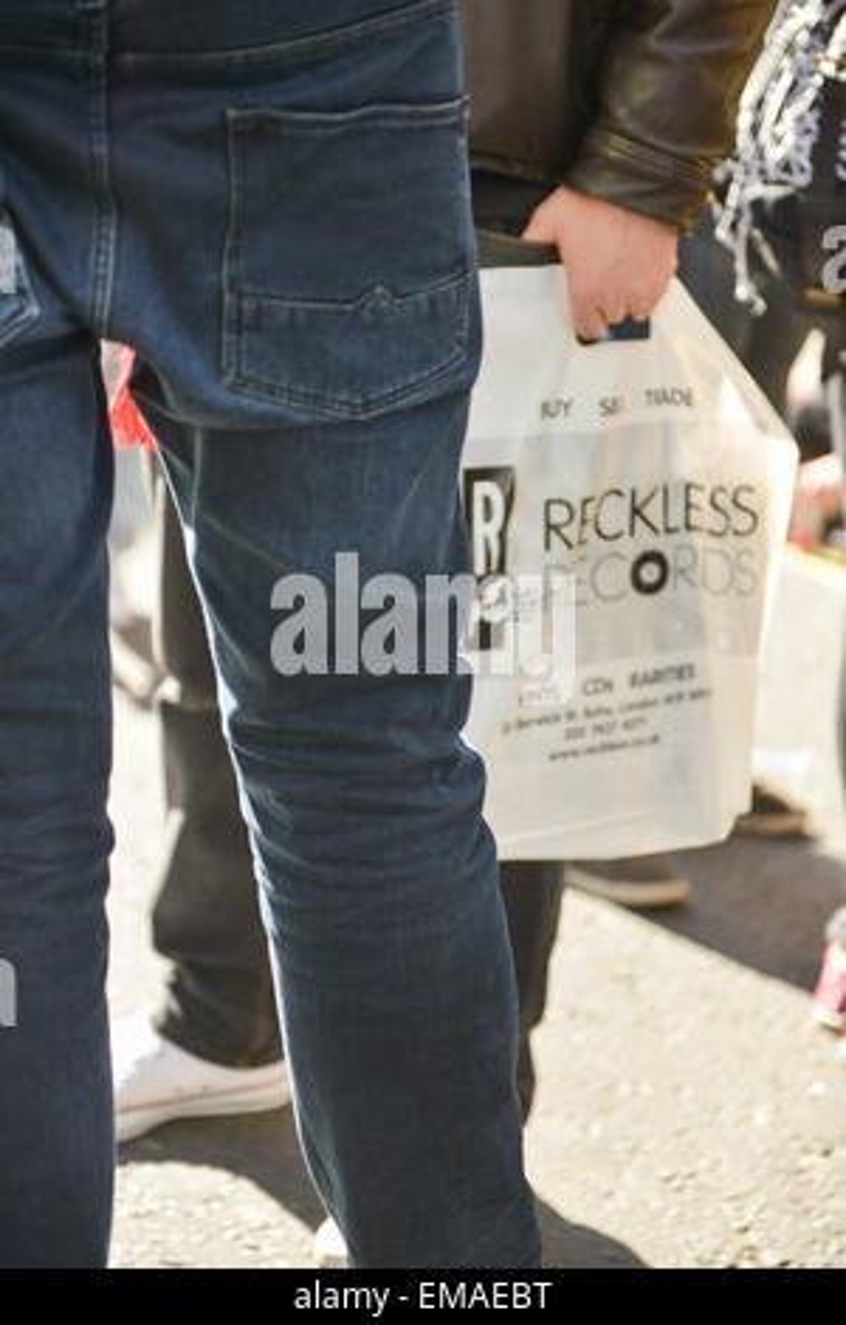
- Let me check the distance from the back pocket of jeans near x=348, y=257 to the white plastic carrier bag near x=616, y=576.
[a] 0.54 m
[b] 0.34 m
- [a] 0.54 m
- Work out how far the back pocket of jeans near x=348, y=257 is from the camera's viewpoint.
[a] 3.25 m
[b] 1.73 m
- [b] 1.73 m
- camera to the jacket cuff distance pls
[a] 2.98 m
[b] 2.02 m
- [b] 2.02 m
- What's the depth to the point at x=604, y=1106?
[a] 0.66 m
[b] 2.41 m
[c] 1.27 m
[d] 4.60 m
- [b] 2.41 m
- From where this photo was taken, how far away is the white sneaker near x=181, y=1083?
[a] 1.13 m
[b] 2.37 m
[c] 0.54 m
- [b] 2.37 m
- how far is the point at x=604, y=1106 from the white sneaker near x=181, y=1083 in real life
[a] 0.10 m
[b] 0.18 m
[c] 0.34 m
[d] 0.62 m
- [c] 0.34 m
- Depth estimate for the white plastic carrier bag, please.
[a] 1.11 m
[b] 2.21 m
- [b] 2.21 m
